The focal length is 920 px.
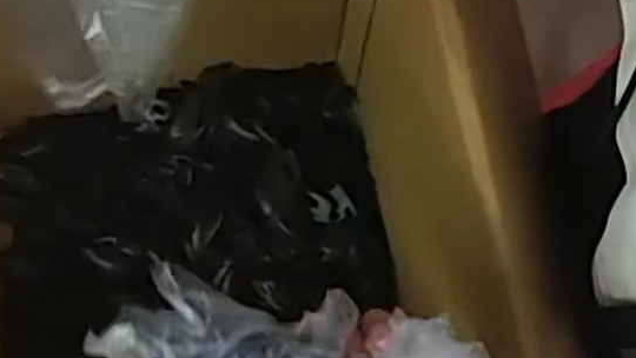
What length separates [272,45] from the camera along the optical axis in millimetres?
898

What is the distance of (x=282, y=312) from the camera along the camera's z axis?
33.17 inches

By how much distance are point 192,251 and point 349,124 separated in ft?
0.659

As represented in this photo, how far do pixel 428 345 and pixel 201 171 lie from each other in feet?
1.665

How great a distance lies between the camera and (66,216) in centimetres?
88.9

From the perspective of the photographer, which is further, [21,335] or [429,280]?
[21,335]

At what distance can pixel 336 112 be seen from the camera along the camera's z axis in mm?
935

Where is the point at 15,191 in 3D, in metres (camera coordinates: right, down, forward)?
(-0.300, 0.012, 0.910)

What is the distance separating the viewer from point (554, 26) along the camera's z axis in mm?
1788

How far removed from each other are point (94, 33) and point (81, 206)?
558 mm

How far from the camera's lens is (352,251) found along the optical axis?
0.869 meters

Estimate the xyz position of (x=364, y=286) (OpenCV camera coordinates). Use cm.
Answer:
(4.4, 10.1, 86.1)

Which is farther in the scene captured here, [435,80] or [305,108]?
[305,108]

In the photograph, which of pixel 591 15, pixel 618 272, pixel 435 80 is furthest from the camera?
pixel 591 15

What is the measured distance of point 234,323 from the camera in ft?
1.233

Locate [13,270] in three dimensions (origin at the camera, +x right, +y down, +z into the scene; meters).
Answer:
(-0.288, 0.086, 0.865)

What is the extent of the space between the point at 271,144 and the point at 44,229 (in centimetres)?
23.7

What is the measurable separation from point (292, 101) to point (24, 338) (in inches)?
13.61

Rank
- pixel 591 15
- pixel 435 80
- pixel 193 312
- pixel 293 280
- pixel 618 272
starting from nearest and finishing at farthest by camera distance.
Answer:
pixel 193 312 → pixel 618 272 → pixel 435 80 → pixel 293 280 → pixel 591 15

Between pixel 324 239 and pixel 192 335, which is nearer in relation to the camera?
pixel 192 335

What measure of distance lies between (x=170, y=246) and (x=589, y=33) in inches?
47.04

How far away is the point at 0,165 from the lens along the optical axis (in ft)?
2.975

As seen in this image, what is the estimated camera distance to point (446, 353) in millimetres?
405
